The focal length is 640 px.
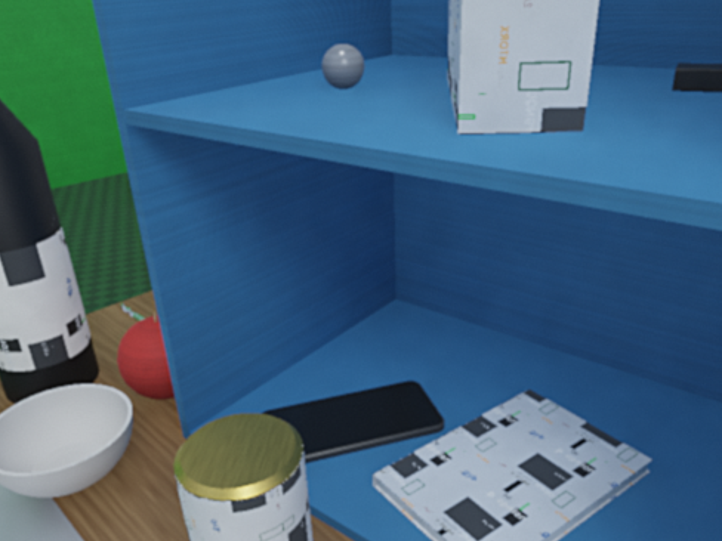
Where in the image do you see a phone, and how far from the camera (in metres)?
[361, 420], 0.532 metres

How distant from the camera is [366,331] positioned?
2.237 feet

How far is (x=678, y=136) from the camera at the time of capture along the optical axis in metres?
0.305

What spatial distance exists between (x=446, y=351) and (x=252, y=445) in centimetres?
31.1

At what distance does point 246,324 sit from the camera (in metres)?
0.564

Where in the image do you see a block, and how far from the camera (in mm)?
(716, 77), 394 mm

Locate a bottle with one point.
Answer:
(5, 232)

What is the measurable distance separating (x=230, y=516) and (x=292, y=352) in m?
0.288

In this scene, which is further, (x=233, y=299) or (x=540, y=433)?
(x=233, y=299)

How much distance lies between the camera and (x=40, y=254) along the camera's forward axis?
0.555m

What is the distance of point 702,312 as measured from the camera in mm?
534

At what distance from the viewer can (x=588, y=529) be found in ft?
1.405

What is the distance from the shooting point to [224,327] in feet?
1.784

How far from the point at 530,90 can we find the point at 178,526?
37.3cm

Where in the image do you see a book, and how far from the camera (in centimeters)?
(509, 484), 45.3 centimeters

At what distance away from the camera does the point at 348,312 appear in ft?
2.232

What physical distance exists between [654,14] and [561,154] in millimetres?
272

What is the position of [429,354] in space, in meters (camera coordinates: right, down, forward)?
(0.068, 0.083, 0.637)

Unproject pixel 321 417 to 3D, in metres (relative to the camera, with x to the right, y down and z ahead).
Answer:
(-0.033, 0.124, 0.537)
